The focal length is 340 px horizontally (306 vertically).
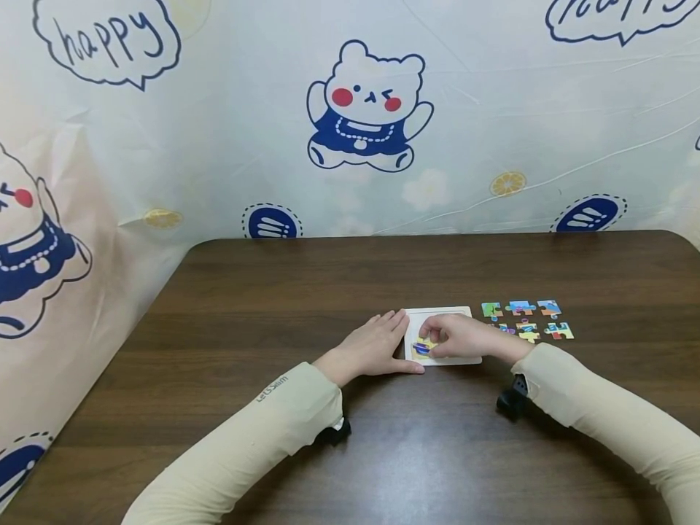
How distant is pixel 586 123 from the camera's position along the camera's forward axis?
1.509ft

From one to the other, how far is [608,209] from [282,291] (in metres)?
0.647

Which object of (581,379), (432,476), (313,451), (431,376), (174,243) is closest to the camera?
(581,379)

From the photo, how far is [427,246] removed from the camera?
687 millimetres

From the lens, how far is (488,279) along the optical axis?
1.942 feet

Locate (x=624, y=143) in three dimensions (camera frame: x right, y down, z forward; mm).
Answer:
(432, -210, 478)

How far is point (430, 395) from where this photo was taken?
449mm

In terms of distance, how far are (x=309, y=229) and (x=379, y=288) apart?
22.4 centimetres

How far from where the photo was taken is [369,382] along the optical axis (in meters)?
0.476

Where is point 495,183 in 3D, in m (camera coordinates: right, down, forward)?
(0.260, -0.157, 0.578)

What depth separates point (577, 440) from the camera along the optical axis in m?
0.378

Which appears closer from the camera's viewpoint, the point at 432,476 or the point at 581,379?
the point at 581,379

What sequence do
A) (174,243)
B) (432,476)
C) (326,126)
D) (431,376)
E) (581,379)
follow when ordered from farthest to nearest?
(174,243)
(326,126)
(431,376)
(432,476)
(581,379)

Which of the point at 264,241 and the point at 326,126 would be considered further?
the point at 264,241

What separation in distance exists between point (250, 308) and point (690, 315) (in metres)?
0.722

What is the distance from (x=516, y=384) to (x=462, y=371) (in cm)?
10.9

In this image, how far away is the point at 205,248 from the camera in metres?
0.783

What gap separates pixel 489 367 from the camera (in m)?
0.462

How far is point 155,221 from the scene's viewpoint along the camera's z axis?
676mm

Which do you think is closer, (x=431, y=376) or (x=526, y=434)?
(x=526, y=434)

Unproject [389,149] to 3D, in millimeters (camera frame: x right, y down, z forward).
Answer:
(65, -206, 559)

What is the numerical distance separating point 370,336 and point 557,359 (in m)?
0.228

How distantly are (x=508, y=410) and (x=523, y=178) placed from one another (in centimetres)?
41.6
